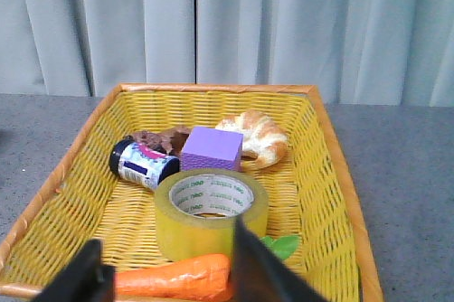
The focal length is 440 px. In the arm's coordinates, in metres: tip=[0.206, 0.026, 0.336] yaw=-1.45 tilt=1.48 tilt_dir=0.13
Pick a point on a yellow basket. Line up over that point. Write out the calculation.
Yellow basket: pixel (83, 202)
Going straight down, the gripper lands: below the image
Error right in the image ≈ -0.102 m
Error up in the image ≈ 0.314 m
Image right, in the arm's axes = (cos(yaw), sin(yaw)) = (cos(-1.45), sin(-1.45)) = (0.121, -0.993)
Image up, in the arm's axes = (-sin(yaw), cos(yaw)) = (0.993, 0.121)
Move = error right × image right + error up × image up = -0.102 × (0.121, -0.993) + 0.314 × (0.993, 0.121) = (0.299, 0.139) m
Target = tip + move = (0.206, 0.026) + (0.299, 0.139) = (0.505, 0.165) m
Distance to move = √(0.299² + 0.139²) = 0.330 m
Lined up before moving (within 0.02 m)? 0.330 ≥ 0.02, so no
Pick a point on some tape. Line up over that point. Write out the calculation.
Tape: pixel (199, 202)
Going straight down, the gripper lands: below the image
Error right in the image ≈ 0.022 m
Error up in the image ≈ 0.317 m
Image right, in the arm's axes = (cos(yaw), sin(yaw)) = (cos(-1.45), sin(-1.45)) = (0.121, -0.993)
Image up, in the arm's axes = (-sin(yaw), cos(yaw)) = (0.993, 0.121)
Move = error right × image right + error up × image up = 0.022 × (0.121, -0.993) + 0.317 × (0.993, 0.121) = (0.317, 0.017) m
Target = tip + move = (0.206, 0.026) + (0.317, 0.017) = (0.523, 0.043) m
Distance to move = √(0.317² + 0.017²) = 0.317 m
Lined up before moving (within 0.02 m)? 0.317 ≥ 0.02, so no
